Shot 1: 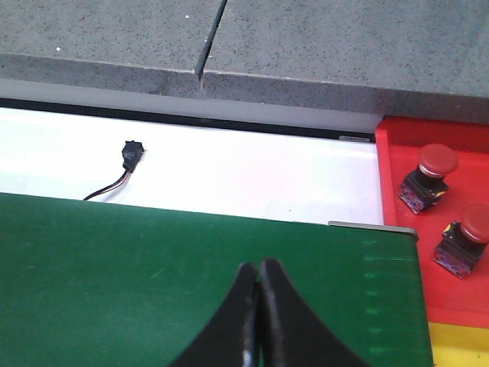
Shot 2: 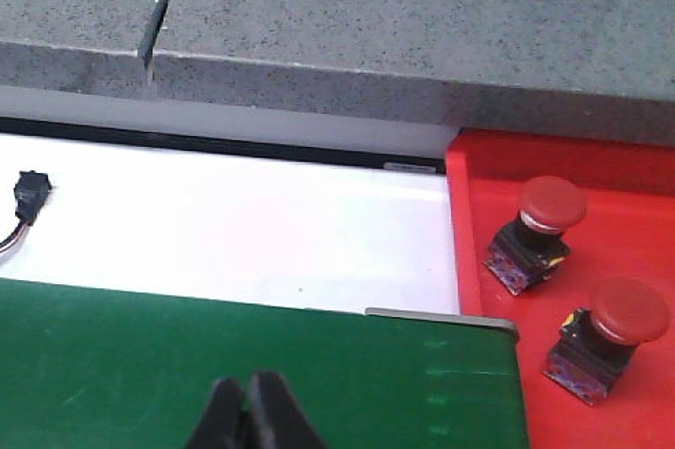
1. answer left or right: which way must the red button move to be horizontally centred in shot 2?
Left.
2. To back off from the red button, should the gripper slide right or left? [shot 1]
Left.
